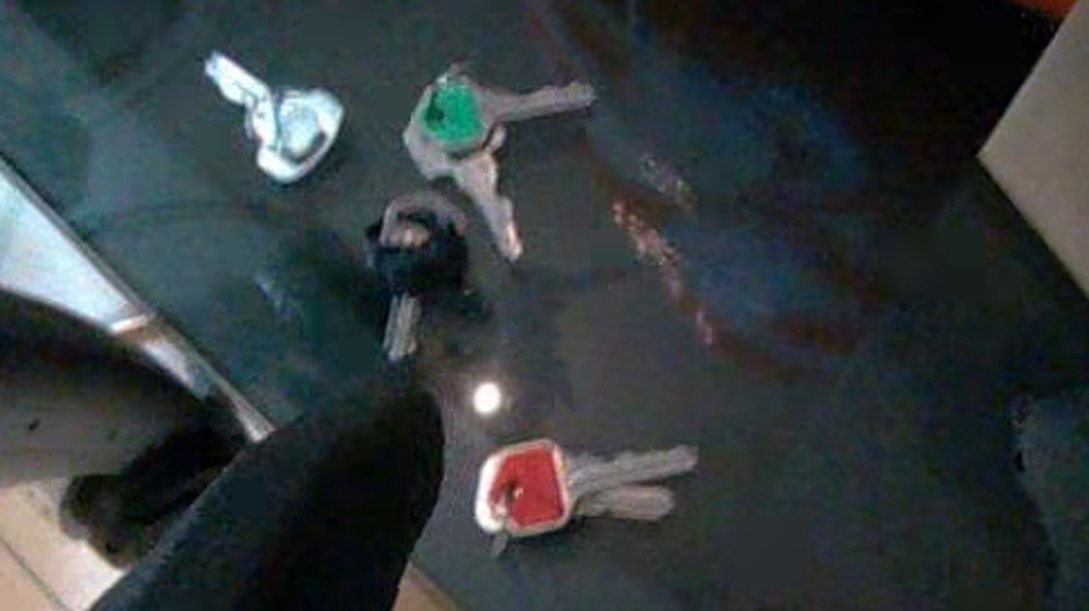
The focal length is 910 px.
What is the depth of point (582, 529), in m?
0.222
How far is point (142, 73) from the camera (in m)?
0.272
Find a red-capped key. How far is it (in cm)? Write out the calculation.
Pixel: (535, 484)
Edges: (476, 504), (698, 457)
Span in the image = sqrt((698 - 476)^2 + (504 - 457)^2) = 227 px
Actual span: about 5.5 cm
Depth = focal length * actual span / span in the image = 910 * 5.5 / 227 = 22.0 cm
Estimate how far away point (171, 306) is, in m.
0.245
